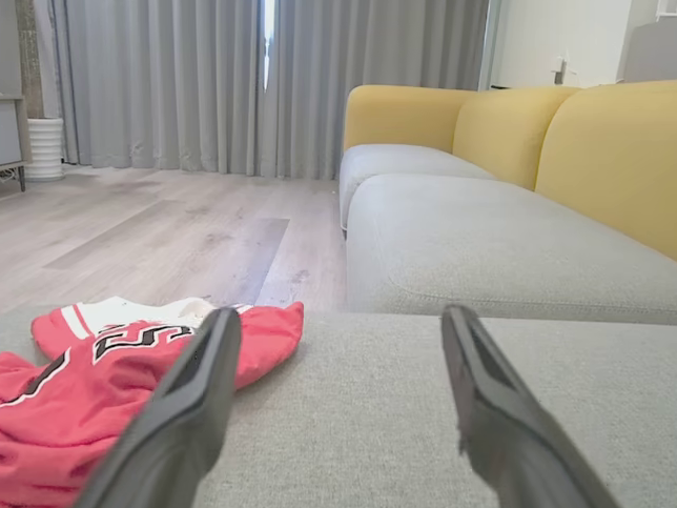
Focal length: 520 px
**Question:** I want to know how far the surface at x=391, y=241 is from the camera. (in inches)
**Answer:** 36.3 inches

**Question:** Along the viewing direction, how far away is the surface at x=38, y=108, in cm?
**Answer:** 310.4 centimeters

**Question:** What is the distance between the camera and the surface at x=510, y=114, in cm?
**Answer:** 204.2 centimeters

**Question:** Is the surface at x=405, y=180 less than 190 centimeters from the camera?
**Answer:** yep

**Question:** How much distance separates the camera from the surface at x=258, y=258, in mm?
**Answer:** 1929 millimeters

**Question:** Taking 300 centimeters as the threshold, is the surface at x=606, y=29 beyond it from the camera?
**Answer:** nope

